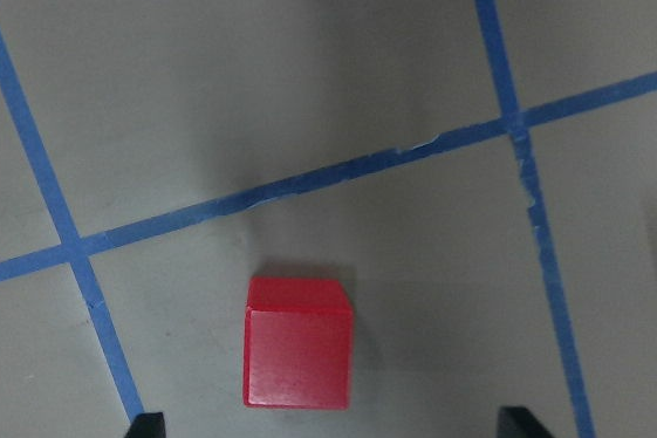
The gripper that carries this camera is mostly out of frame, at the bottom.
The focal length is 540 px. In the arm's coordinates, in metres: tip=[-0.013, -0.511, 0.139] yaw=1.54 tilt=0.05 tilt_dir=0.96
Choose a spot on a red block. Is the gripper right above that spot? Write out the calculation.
Red block: at (299, 342)
Where the gripper would land: (308, 335)
Error right in the image ≈ -0.004 m
Error up in the image ≈ -0.003 m
Image right, in the arm's axes = (cos(yaw), sin(yaw)) = (cos(1.54), sin(1.54)) = (0.031, 1.000)
Image up, in the arm's axes = (-sin(yaw), cos(yaw)) = (-1.000, 0.031)
Move = error right × image right + error up × image up = -0.004 × (0.031, 1.000) + (-0.003) × (-1.000, 0.031) = (0.003, -0.004) m
Goal = tip + move = (-0.013, -0.511) + (0.003, -0.004) = (-0.010, -0.515) m
Length of the move = √(0.003² + (-0.004)²) = 0.005 m
Lined up (within 0.02 m)? 0.005 < 0.02, so yes
